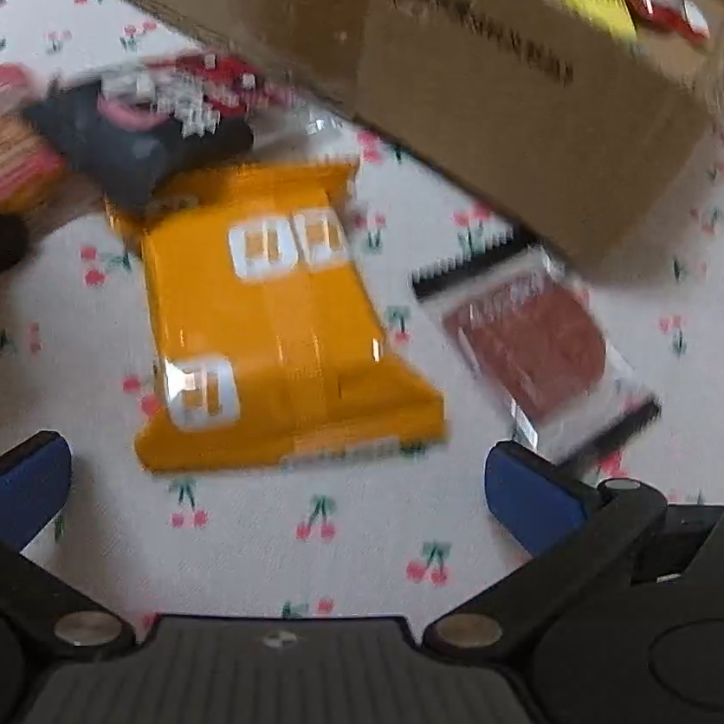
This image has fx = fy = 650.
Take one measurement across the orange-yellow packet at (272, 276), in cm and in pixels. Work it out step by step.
Real size ≈ 7.7 cm
Edges: (261, 164), (292, 460)
Apparent size = √((292 - 261)² + (460 - 164)²) = 298 px
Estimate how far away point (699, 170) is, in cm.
21.6
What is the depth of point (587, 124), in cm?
14.7
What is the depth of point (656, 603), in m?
0.054
